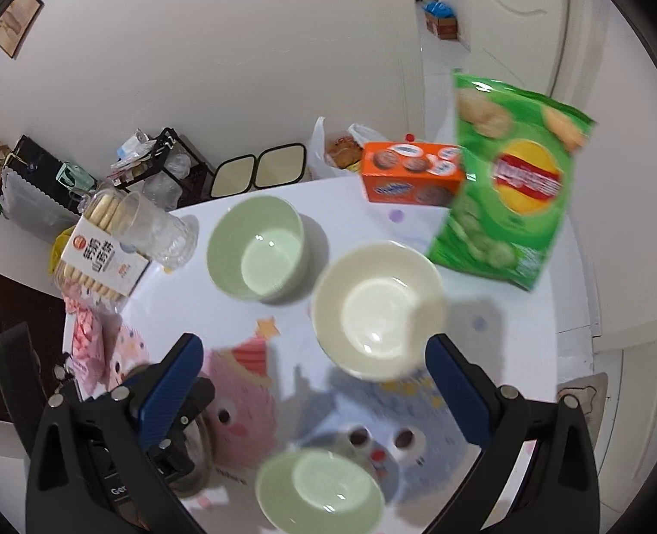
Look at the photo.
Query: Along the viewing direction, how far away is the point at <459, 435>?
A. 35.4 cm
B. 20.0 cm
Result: B
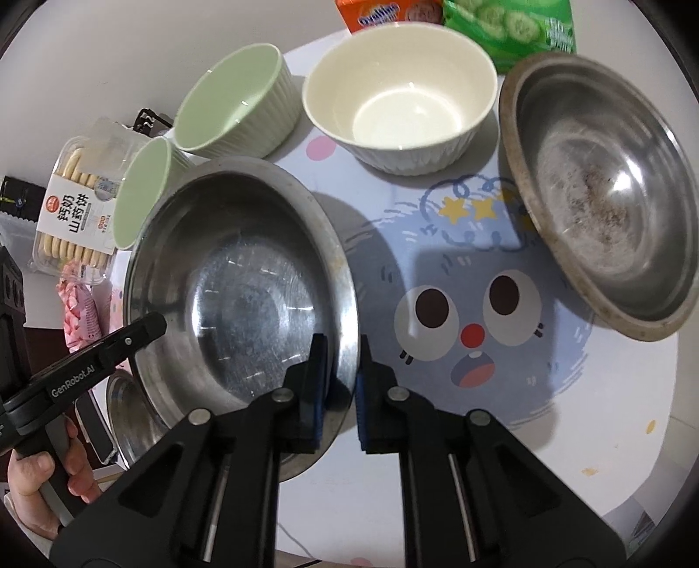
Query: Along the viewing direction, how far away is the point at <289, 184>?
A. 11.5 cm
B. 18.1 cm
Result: A
